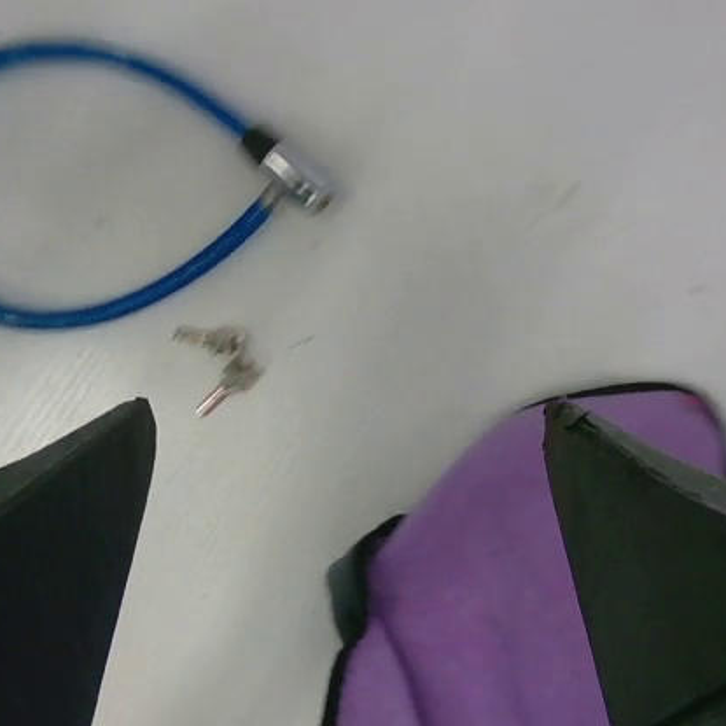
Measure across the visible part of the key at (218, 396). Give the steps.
Actual size ≈ 4.3 cm
Edge pixels: (199, 416), (252, 363)
Size in the image = sqrt((252 - 199)^2 + (416 - 363)^2) = 75 px
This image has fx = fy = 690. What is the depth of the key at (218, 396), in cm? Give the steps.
Depth = focal length * actual size / size in the image = 690 * 4.3 / 75 = 39.6 cm
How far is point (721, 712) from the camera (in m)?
0.080
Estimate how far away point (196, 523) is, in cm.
38.6
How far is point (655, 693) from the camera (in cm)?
9.6
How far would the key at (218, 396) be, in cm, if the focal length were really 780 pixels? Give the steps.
Depth = focal length * actual size / size in the image = 780 * 4.3 / 75 = 44.7 cm
